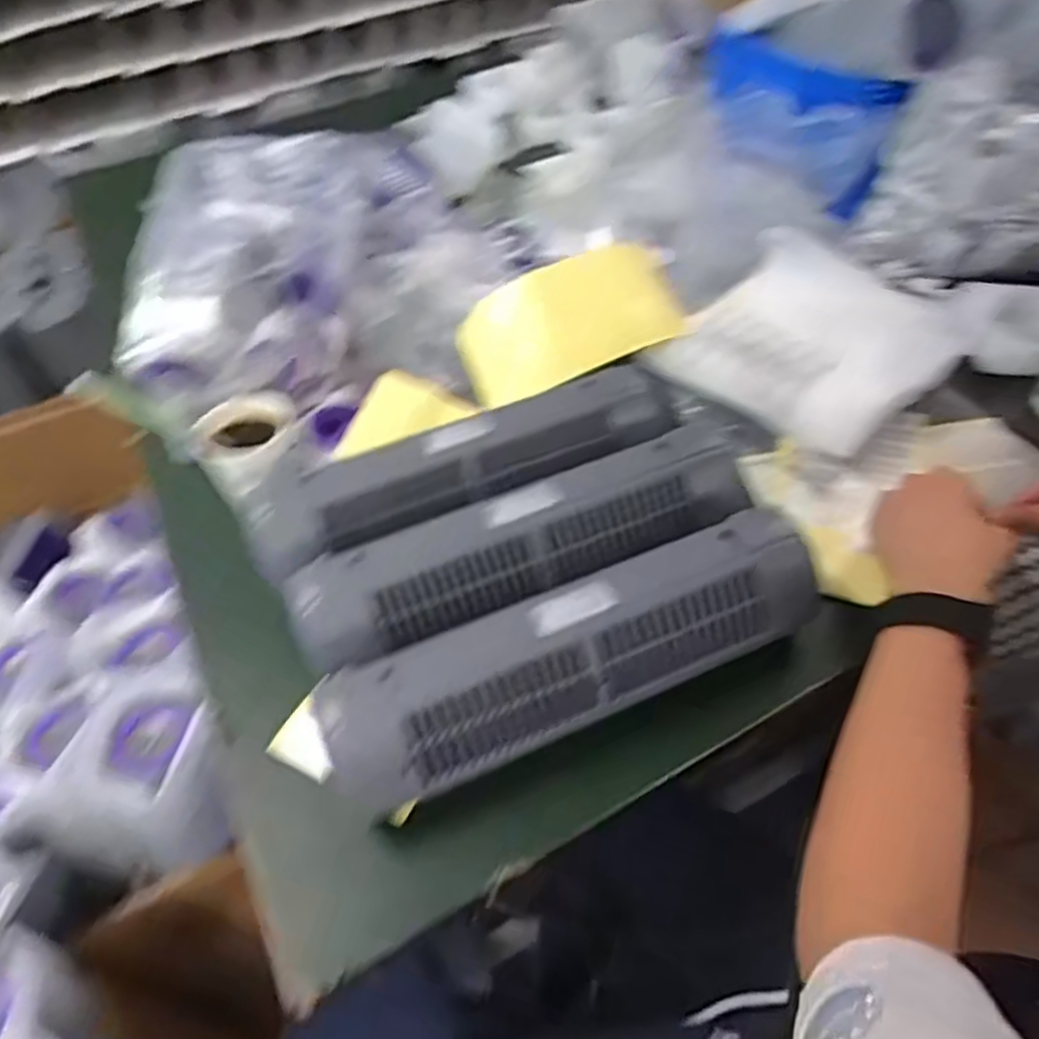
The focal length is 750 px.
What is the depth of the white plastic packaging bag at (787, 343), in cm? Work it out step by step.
Edges: (648, 359), (963, 347)
Physical size ≈ 28.2 cm
Size in pixels = √((963 - 648)² + (359 - 347)²) = 315 px
Distance from the camera = focal length × physical size / size in pixels = 750 × 28.2 / 315 = 67.1 cm
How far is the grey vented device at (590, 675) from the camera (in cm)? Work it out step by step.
Edges: (326, 756), (809, 563)
Physical size ≈ 30.7 cm
Size in pixels = √((809 - 326)² + (756 - 563)²) = 520 px
Distance from the camera = focal length × physical size / size in pixels = 750 × 30.7 / 520 = 44.3 cm
